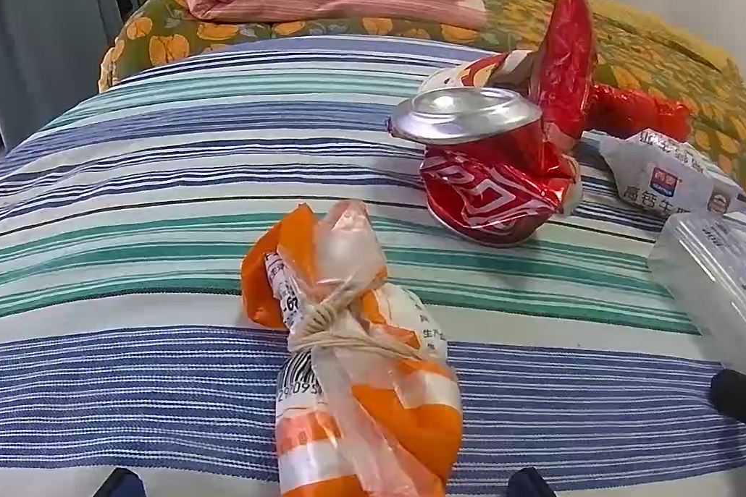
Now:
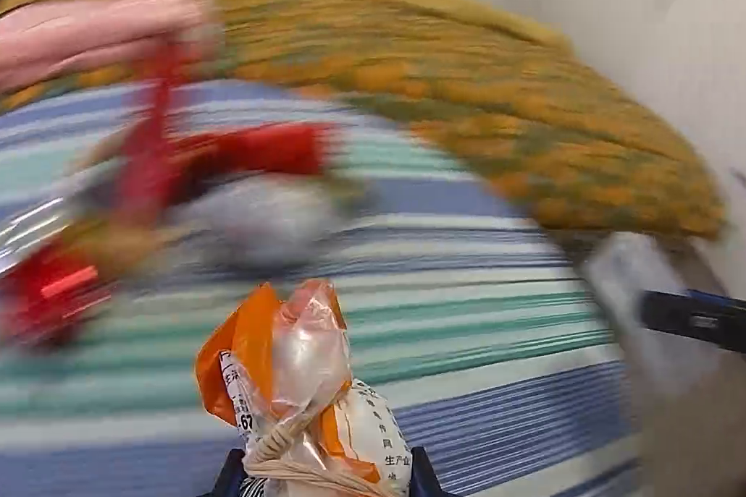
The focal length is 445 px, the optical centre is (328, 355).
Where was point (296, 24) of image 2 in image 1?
[529, 17]
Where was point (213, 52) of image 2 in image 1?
[483, 25]
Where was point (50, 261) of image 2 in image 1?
[529, 141]
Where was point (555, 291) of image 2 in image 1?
out of view
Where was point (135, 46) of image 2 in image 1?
[409, 3]
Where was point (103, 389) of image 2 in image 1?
[570, 294]
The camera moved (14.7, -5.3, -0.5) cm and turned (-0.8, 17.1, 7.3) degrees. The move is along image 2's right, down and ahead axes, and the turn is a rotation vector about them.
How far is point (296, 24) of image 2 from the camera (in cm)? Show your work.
In image 1: (529, 17)
Lens distortion: too large to triangulate
Estimated depth ≈ 58.4 cm
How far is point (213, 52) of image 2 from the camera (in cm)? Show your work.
In image 1: (483, 25)
Lens distortion: too large to triangulate
Estimated depth ≈ 42.4 cm
